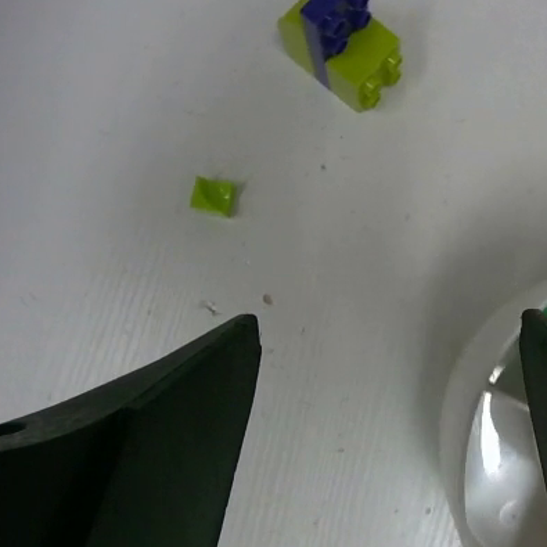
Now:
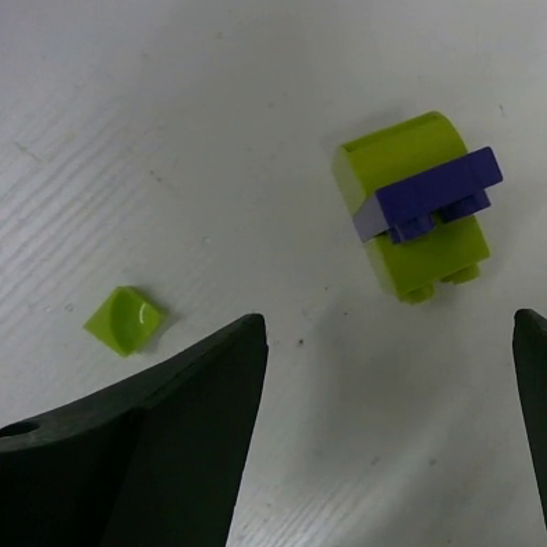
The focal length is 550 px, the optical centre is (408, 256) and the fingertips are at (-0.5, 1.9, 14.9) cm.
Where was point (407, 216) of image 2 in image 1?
[322, 17]
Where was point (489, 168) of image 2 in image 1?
out of view
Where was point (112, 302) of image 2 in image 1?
[199, 186]
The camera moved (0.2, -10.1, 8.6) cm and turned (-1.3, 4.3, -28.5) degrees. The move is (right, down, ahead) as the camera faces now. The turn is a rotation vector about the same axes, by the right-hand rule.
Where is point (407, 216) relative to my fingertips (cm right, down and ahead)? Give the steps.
Same point in image 1: (322, 17)
Lens distortion: small
With the camera's turn undone = (322, 17) rotated by (1.3, -4.3, 28.5) degrees = (410, -22)
Parallax in y = -22 − 216 = -238 px
Pixels from centre = -22 − 256 = -278 px
Depth = (focal length × move down − pixels from centre × move ahead) / parallax = (550 × (-10.1) − (-278) × 8.6) / (-238) = (-5555 − (-2390.8)) / (-238) = -3164.2 / (-238) = 13.3 cm
Right of the camera = (x − centre x) × depth / focal length = (407 − 408) × 13.3 / 550 = 0.0 cm
Down from the camera = (y − centre y) × depth / focal length = (216 − 256) × 13.3 / 550 = -1.0 cm
Offset = (right, down, depth) − fingertips = (0.0, -1.0, 13.3) − (-0.5, 1.9, 14.9) = (0.5, -2.9, -1.6) cm
Between the fingers? no
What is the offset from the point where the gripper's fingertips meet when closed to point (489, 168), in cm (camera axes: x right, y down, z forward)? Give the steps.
Same point in image 1: out of view, so can't triangulate
Depth by eye ≈ 13.5 cm
Right of the camera = (x − centre x) × depth / focal length = (489 − 408) × 13.5 / 550 = 2.0 cm
Down from the camera = (y − centre y) × depth / focal length = (168 − 256) × 13.5 / 550 = -2.2 cm
Offset = (right, down, depth) − fingertips = (2.0, -2.2, 13.5) − (-0.5, 1.9, 14.9) = (2.5, -4.1, -1.4) cm
Between the fingers? no
